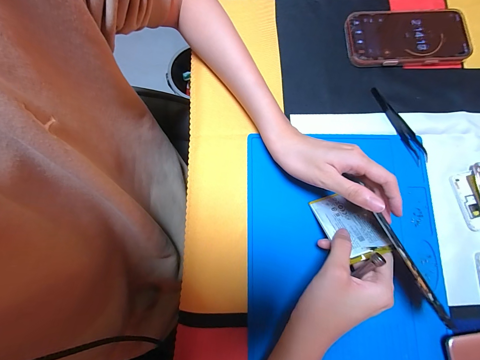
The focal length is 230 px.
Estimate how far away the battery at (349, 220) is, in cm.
25.4
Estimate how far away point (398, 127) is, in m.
0.30
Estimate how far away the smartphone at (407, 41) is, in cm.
32.4
